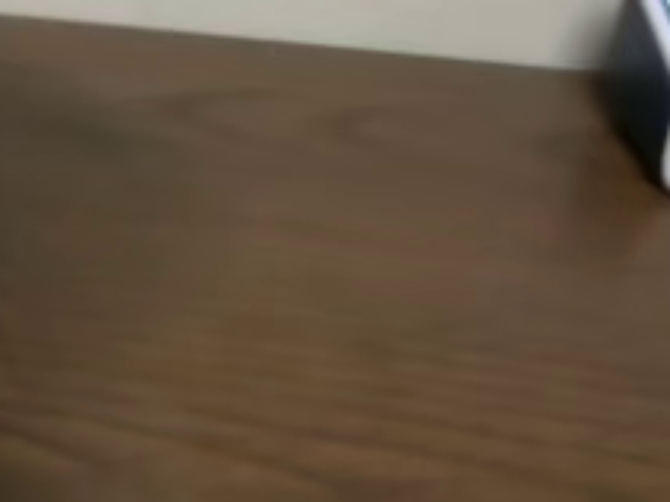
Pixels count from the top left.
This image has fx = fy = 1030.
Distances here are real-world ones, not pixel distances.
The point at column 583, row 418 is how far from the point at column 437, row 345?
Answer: about 5.9 centimetres
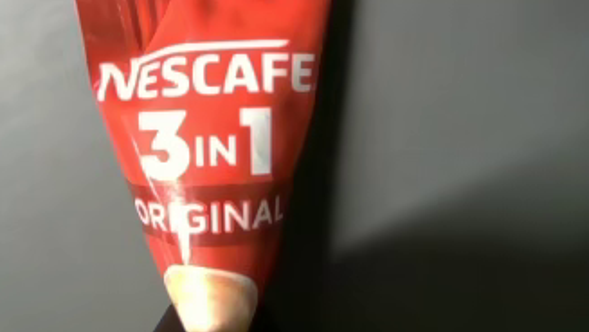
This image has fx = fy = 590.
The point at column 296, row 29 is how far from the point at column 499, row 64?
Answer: about 2.8 centimetres
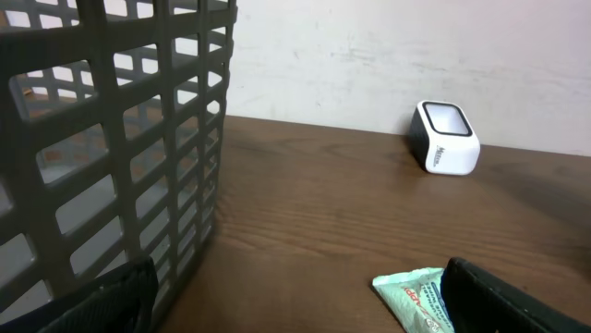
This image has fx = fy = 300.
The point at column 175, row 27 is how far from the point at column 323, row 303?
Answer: about 24.9 centimetres
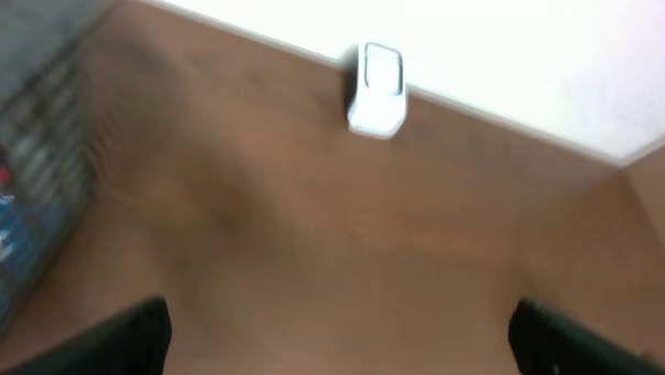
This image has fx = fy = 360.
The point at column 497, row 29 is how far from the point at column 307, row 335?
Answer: about 57.3 centimetres
